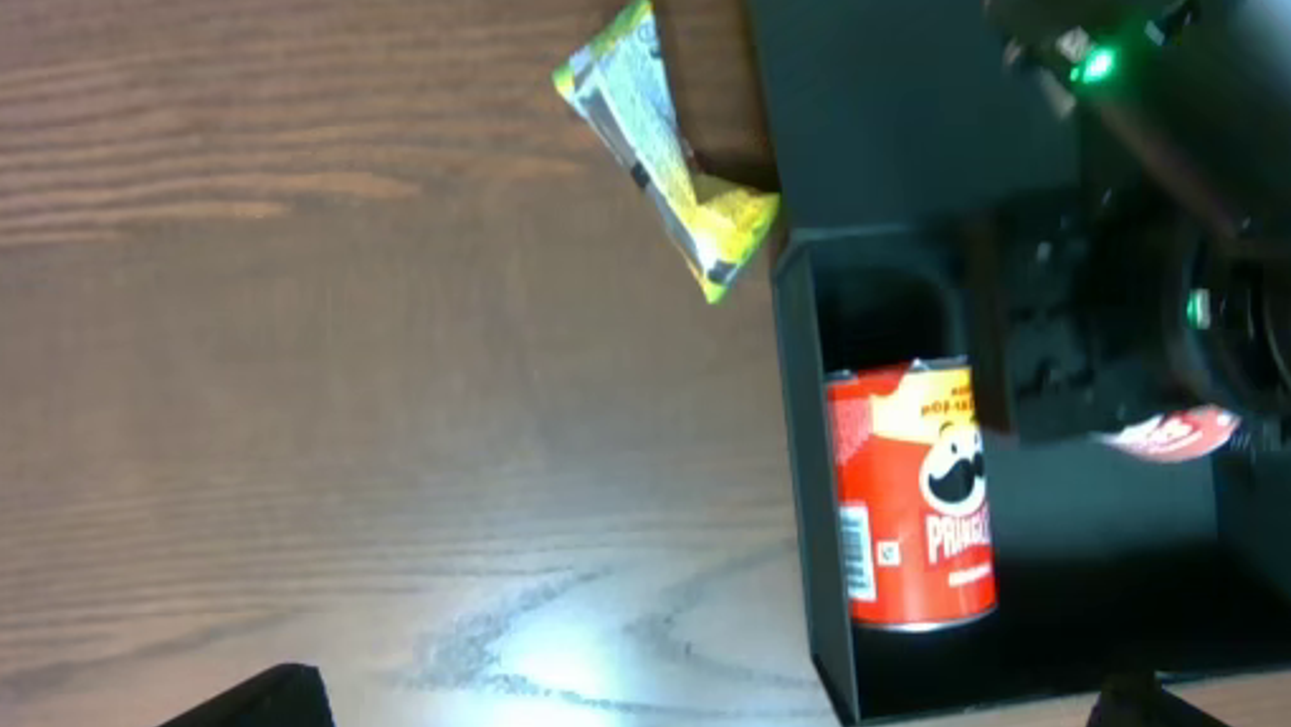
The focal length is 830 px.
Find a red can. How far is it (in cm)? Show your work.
Pixel: (907, 436)
Endpoints: (900, 367), (923, 629)
Size in the image = sqrt((923 - 900)**2 + (629 - 367)**2) = 263 px
True size ~ 9.8 cm
Distance = focal length * true size / size in the image = 830 * 9.8 / 263 = 30.9 cm
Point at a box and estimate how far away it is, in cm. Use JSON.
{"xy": [1170, 563], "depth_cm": 38.3}
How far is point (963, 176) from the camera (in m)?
0.301
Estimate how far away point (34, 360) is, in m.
0.371
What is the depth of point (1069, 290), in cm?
21.0
